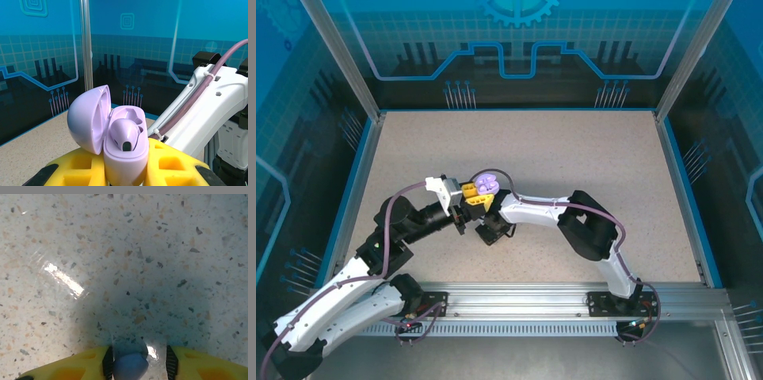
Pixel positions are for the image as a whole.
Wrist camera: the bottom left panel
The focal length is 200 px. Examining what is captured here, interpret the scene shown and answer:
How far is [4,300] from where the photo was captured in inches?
3.57

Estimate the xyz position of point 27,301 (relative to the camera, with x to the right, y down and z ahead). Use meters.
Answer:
(-0.043, 0.006, 0.090)

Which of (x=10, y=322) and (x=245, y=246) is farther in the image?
(x=10, y=322)

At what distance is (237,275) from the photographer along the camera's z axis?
0.077 m

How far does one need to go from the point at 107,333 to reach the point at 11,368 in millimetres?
54

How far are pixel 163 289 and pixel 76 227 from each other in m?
0.043

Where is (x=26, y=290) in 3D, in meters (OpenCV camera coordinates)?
(-0.043, 0.002, 0.088)

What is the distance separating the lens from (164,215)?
7.3 cm

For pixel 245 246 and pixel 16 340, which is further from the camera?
pixel 16 340

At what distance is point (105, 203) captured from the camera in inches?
2.90

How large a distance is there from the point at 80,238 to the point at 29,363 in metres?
0.068

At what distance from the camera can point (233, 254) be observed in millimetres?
74

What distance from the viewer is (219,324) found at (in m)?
0.084

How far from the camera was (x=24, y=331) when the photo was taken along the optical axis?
0.311ft

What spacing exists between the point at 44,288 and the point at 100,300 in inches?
0.98

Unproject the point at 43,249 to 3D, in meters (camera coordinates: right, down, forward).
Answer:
(-0.033, -0.015, 0.081)

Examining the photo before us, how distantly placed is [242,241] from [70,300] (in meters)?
0.075

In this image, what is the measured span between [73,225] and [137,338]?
0.183 feet

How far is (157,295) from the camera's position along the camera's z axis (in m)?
0.083

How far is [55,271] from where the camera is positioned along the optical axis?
0.276 ft
